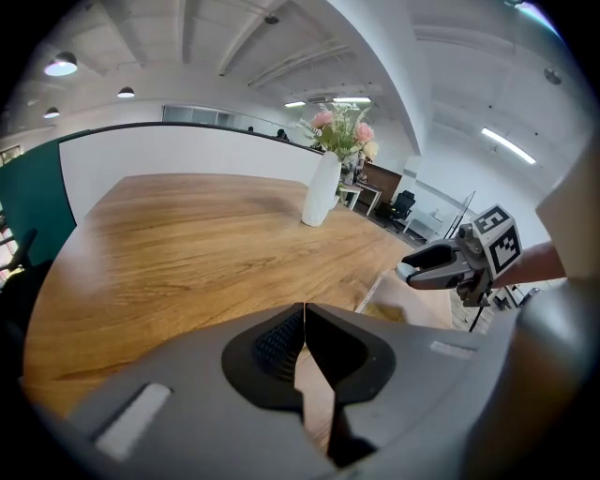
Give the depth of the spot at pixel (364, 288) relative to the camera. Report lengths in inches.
9.7

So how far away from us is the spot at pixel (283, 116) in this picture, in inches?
176.0

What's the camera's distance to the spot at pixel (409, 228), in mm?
3657

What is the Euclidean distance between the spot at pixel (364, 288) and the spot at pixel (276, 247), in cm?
18.6

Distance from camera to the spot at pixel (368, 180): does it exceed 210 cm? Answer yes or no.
Yes

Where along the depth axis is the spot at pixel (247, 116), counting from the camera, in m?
3.976

